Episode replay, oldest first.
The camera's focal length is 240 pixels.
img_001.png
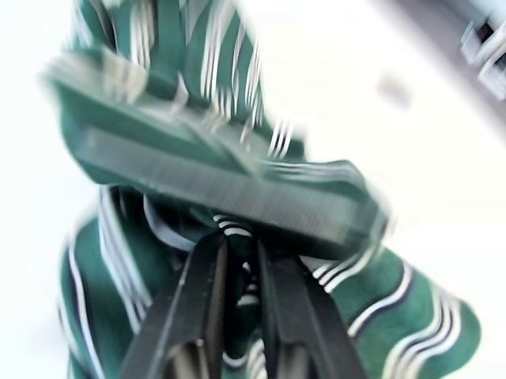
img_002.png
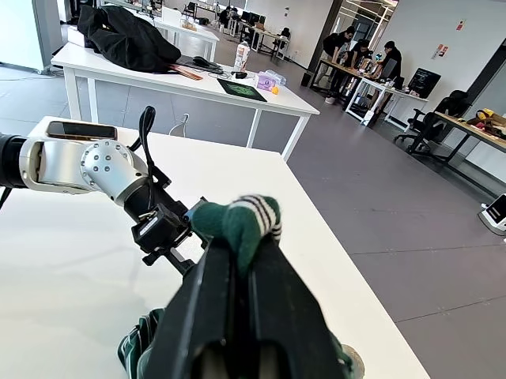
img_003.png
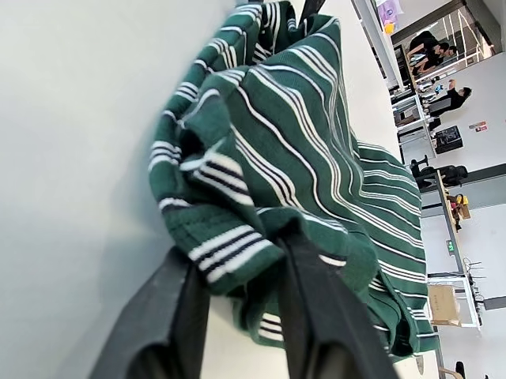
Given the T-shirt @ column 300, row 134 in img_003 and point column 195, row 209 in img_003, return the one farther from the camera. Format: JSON {"answer": "T-shirt @ column 300, row 134 in img_003"}
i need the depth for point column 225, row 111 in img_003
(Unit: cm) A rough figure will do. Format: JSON {"answer_cm": 9}
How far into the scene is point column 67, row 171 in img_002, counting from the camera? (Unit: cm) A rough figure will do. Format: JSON {"answer_cm": 27}
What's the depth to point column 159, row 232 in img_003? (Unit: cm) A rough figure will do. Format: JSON {"answer_cm": 10}
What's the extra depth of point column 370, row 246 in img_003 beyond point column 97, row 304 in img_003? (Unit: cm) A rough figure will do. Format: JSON {"answer_cm": 5}
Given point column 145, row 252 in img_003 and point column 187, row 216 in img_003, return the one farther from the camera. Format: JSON {"answer": "point column 145, row 252 in img_003"}
